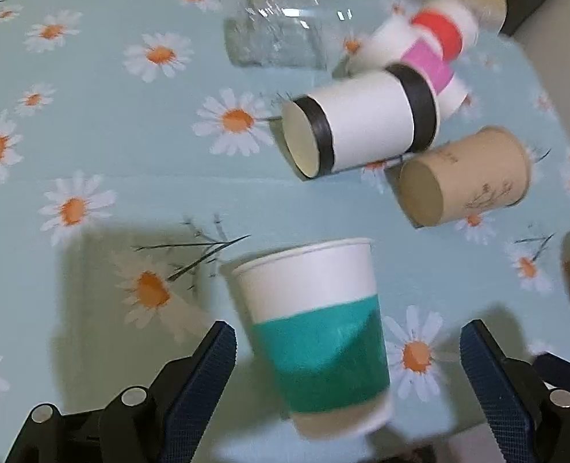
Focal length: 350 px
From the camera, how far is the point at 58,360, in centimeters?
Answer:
17.1 cm.
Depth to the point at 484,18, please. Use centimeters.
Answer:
66.2 cm.
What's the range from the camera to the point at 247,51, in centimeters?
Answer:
25.9 cm.
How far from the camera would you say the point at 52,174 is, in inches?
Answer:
8.2 in.
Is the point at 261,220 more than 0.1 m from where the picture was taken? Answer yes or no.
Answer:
Yes.
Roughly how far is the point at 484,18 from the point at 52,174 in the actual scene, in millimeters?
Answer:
926 mm.
